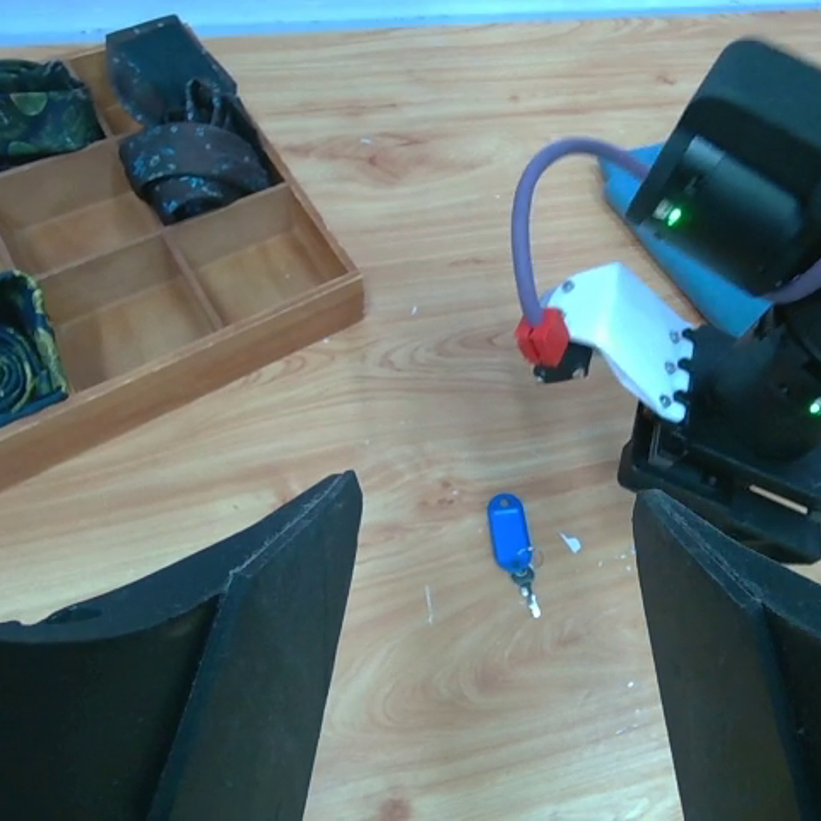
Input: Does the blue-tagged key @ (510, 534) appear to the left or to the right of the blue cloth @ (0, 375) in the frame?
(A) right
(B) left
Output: (A)
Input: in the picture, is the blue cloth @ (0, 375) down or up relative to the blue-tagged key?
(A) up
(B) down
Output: (A)
